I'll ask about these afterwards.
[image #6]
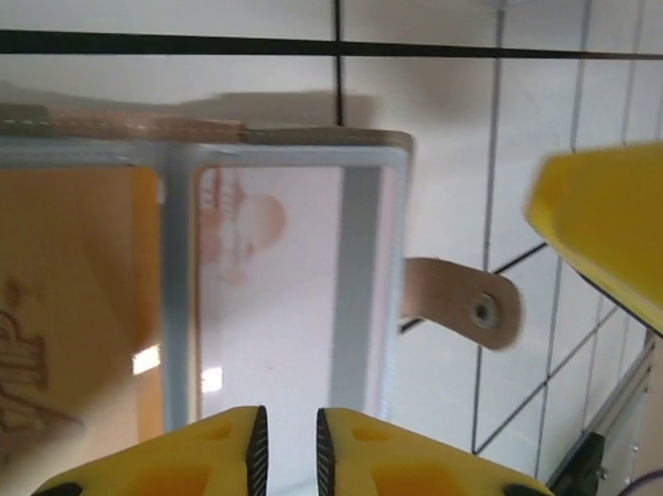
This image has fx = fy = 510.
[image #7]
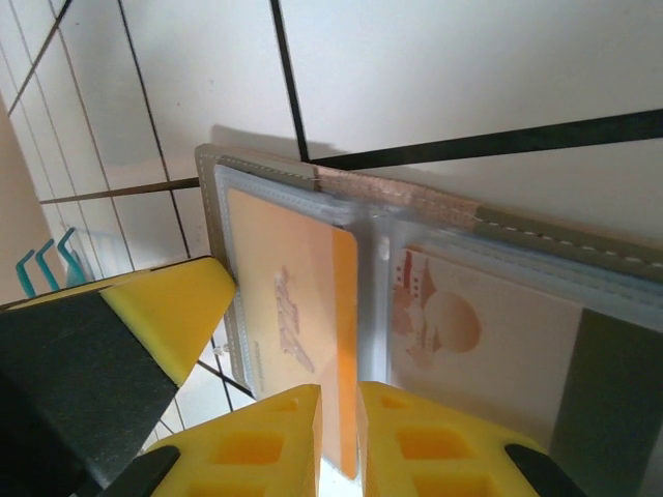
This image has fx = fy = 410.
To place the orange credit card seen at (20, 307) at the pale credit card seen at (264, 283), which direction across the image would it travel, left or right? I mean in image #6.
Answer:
right
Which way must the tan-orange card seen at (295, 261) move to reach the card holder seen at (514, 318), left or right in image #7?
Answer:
right
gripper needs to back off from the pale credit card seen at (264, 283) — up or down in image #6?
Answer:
down
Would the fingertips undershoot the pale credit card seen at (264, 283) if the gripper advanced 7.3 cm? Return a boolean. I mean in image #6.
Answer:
false
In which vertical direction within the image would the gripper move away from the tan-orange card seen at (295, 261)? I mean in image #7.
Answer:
down
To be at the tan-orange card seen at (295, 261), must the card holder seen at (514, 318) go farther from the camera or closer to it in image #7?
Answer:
farther
